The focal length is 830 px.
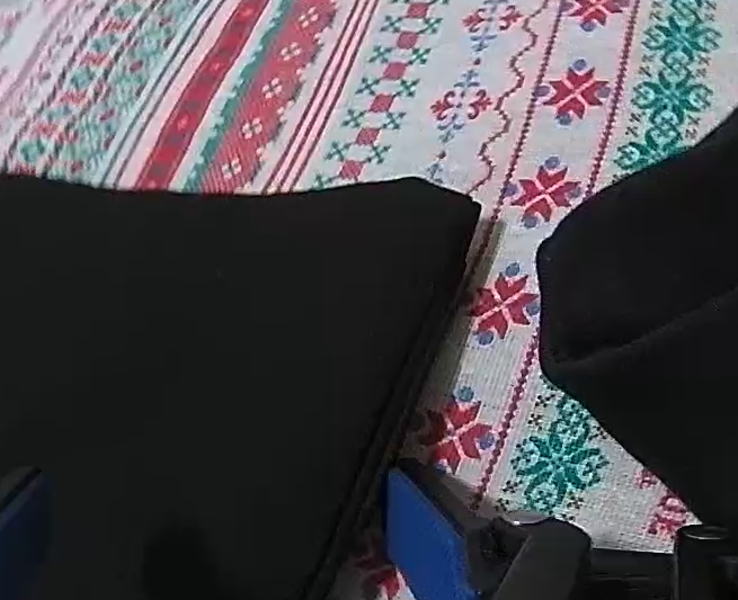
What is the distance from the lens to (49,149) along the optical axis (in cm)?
27.8

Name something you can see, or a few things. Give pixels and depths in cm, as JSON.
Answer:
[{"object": "cloth", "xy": [444, 64], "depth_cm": 21.3}]

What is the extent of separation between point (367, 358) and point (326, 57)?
0.11 metres

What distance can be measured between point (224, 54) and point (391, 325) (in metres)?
0.14

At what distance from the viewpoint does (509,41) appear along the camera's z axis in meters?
0.21

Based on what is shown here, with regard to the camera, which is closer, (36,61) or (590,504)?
(590,504)

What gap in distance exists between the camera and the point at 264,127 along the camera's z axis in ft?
0.75

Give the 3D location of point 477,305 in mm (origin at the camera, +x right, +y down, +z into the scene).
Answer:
(21, 1, 167)

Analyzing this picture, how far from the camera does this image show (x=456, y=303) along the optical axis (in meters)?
0.17

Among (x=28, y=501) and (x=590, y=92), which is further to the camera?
(x=590, y=92)

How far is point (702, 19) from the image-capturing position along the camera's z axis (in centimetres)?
18.3

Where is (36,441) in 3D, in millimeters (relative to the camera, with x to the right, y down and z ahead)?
(-76, 33, 184)

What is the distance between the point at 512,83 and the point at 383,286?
0.07 metres

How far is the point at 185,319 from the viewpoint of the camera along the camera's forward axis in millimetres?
189

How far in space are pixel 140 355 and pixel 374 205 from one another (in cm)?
6.3

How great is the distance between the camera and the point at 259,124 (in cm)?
23.2

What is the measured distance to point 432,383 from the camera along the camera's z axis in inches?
6.35

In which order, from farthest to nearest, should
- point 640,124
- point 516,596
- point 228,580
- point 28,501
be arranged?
point 640,124 → point 228,580 → point 28,501 → point 516,596
